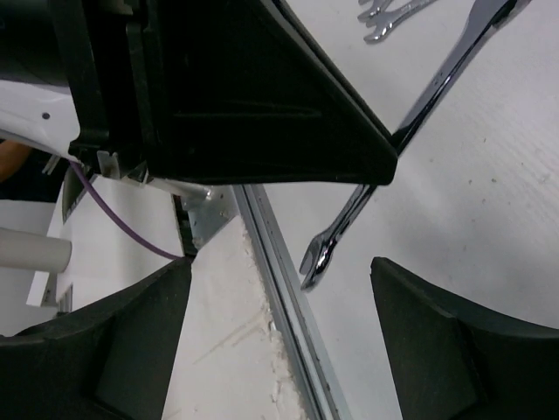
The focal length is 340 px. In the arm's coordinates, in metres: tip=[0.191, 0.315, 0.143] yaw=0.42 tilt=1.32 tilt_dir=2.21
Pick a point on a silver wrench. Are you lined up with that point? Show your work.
Silver wrench: at (490, 15)
Where the gripper would land if lowered vertically: (416, 302)
Gap right in the picture: about 0.098 m
Gap up in the picture: about 0.058 m
Picture right, in the arm's axes = (cos(yaw), sin(yaw)) = (cos(0.42), sin(0.42)) = (0.913, 0.408)
Picture up, in the arm's axes = (-sin(yaw), cos(yaw)) = (-0.408, 0.913)
Move = gap right * picture right + gap up * picture up = 0.098 * (0.913, 0.408) + 0.058 * (-0.408, 0.913) = (0.066, 0.093) m
Target = tip + move = (0.191, 0.315) + (0.066, 0.093) = (0.257, 0.408) m
Length of the move = sqrt(0.066^2 + 0.093^2) = 0.114 m
Lined up (within 0.02 m)? 0.114 >= 0.02, so no
